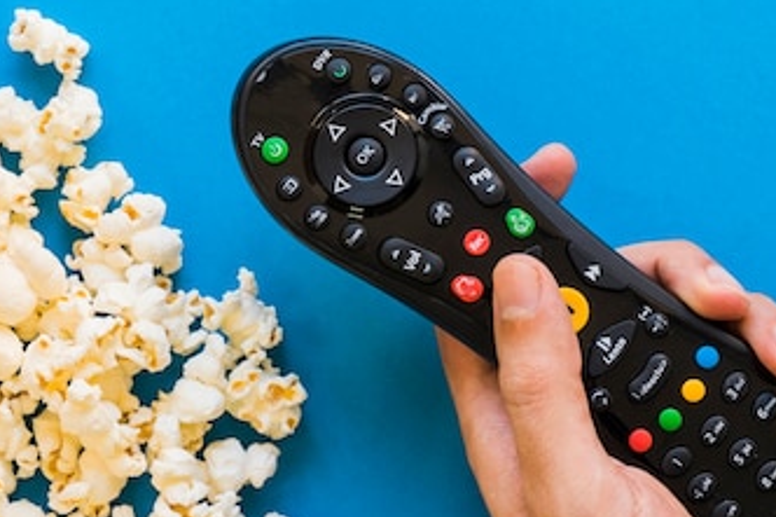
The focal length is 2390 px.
(1) To grasp the directional pad on remote, what opening width is needed in centimeters? Tell me briefly.
Solution: I'd estimate 2.5 centimeters.
(2) From this vantage point, how far off is the directional pad on remote in centimeters? Tell me briefly.
Solution: 57.1 centimeters from the camera.
